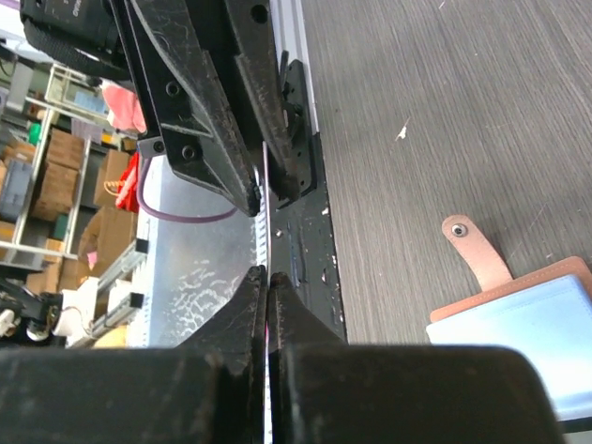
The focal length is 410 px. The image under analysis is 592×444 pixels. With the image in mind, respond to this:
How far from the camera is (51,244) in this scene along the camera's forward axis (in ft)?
11.85

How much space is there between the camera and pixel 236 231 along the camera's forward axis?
555mm

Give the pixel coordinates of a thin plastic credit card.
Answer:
[268,235]

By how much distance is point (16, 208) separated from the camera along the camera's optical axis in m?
3.43

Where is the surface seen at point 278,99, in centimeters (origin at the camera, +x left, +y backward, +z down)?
(0.7, -15.6, -4.7)

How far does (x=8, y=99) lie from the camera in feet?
2.49

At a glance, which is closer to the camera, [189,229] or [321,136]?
[321,136]

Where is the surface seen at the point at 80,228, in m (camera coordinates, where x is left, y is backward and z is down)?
(2.038, -3.728, 0.062)

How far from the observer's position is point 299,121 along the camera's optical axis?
19.27 inches

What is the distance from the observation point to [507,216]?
282 millimetres

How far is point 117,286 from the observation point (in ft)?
2.83

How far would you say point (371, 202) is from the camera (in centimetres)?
38.3

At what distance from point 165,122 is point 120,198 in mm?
3121

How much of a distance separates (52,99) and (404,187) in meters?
4.64

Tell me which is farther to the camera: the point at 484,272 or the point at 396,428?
the point at 484,272

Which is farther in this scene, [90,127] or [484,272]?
[90,127]

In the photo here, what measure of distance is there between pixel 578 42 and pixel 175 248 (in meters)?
0.61

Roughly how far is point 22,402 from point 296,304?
79 mm
